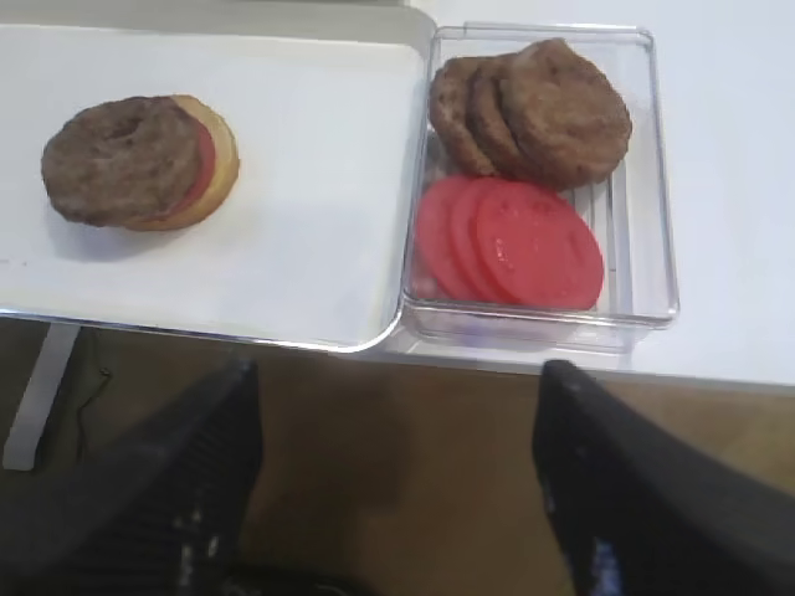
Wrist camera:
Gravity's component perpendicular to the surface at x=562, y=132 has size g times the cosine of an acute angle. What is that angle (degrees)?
31 degrees
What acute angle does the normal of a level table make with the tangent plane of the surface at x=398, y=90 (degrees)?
90 degrees
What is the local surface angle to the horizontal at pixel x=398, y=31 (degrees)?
72 degrees
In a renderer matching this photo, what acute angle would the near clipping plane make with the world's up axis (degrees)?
66 degrees
